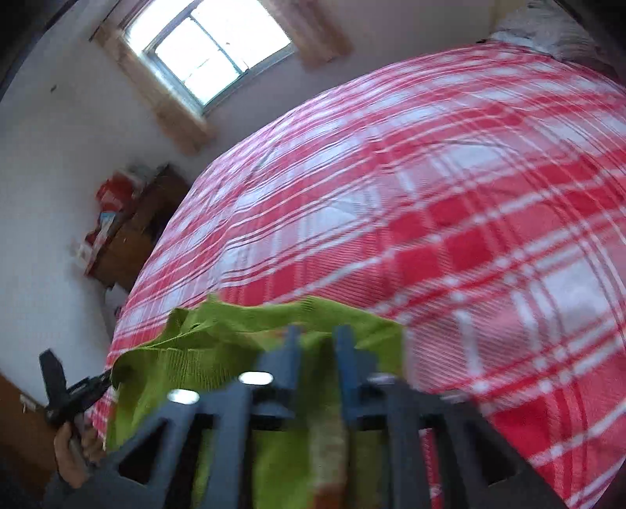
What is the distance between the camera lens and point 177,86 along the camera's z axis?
1.337 m

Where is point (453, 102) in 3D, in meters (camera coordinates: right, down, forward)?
(0.234, -0.280, 0.277)

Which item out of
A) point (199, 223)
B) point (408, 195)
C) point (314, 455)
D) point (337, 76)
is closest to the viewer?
point (314, 455)

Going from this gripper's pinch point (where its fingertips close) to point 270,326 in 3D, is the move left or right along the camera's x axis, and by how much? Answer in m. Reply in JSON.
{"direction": "left", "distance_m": 0.039}

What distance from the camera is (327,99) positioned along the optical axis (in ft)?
2.367

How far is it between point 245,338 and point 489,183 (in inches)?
10.20

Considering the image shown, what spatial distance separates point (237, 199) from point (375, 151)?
0.304m

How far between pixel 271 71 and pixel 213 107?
57.6 cm

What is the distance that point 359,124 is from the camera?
0.392 meters

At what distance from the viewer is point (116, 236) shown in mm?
1298

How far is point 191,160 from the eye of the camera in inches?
74.63

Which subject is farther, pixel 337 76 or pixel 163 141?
pixel 163 141

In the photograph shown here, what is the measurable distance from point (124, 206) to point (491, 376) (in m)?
2.507

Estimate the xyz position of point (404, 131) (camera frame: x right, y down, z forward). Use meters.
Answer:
(0.132, -0.201, 0.291)

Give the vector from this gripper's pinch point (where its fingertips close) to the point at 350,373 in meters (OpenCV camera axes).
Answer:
(0.011, -0.001, -0.053)

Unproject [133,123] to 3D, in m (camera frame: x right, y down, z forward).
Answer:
(-1.742, -1.405, 1.483)

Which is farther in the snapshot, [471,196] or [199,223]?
[199,223]

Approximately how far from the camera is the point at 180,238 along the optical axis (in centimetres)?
56.9

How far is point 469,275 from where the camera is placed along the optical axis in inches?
5.46

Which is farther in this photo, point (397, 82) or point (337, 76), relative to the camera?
point (337, 76)

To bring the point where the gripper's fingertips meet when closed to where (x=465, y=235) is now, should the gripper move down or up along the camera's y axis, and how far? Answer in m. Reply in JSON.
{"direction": "up", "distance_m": 0.063}

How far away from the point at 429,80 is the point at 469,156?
42.0 centimetres

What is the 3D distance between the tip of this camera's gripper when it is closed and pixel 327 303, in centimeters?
5.3

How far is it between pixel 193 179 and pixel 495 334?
252.4 centimetres

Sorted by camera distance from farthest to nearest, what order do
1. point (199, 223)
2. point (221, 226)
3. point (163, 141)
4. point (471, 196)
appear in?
point (163, 141), point (199, 223), point (221, 226), point (471, 196)

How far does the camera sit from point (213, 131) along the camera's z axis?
1.649 meters

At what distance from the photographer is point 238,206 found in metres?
0.442
